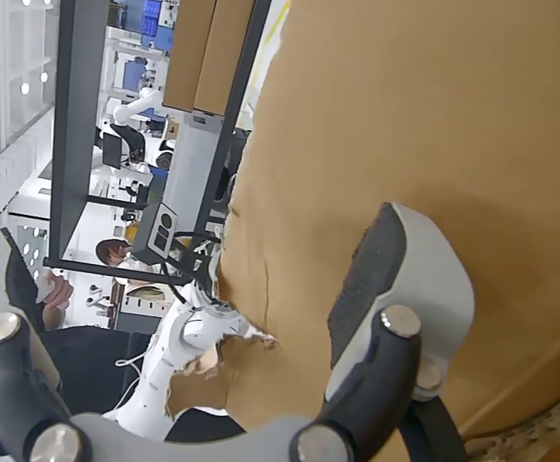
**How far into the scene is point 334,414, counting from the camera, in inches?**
Around 2.7 in

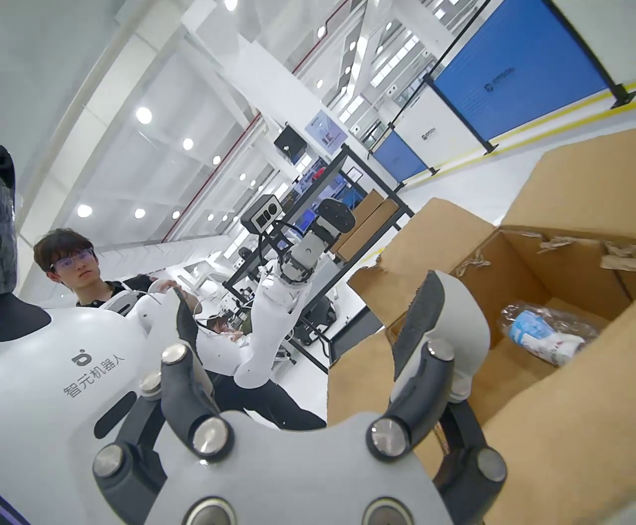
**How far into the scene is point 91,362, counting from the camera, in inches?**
Around 11.3 in

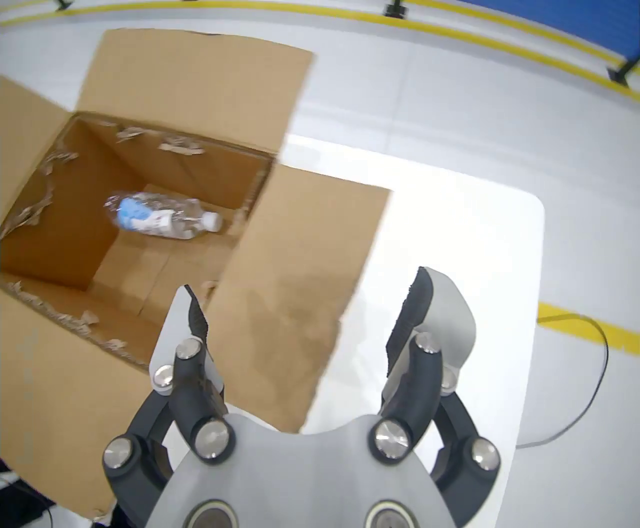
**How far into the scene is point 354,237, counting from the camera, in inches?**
Around 8.4 in

